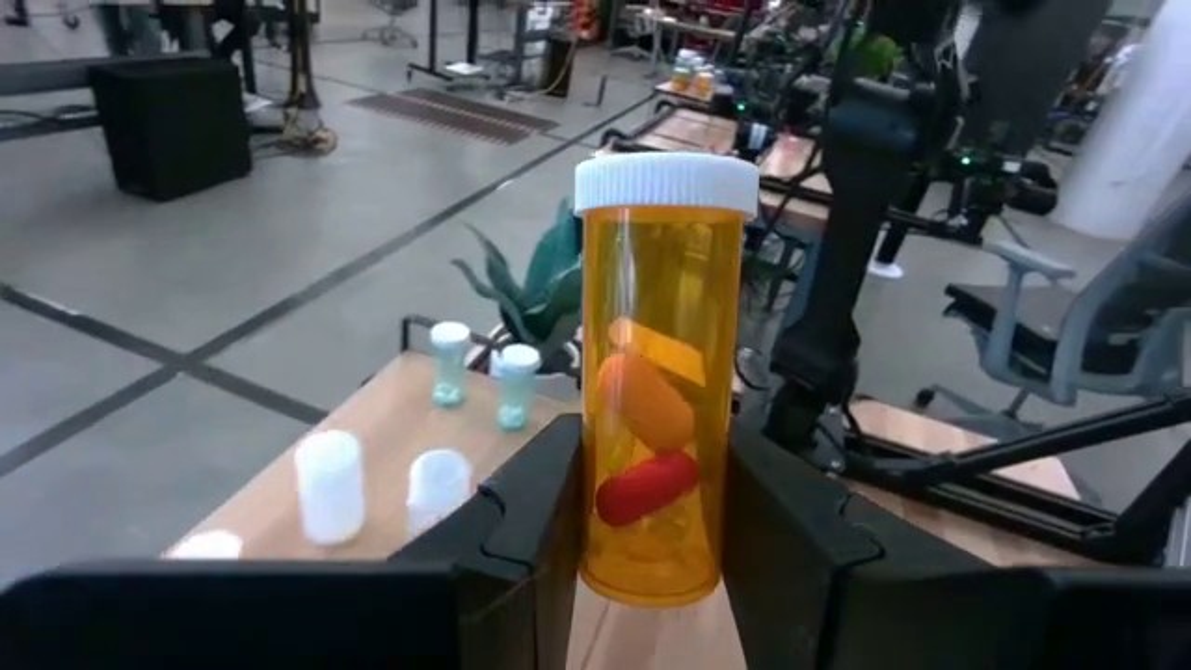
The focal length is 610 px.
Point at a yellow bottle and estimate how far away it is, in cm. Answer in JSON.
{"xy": [663, 203], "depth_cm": 8.2}
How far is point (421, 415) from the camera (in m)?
0.443
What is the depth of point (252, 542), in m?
0.333
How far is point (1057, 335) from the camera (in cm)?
173.3
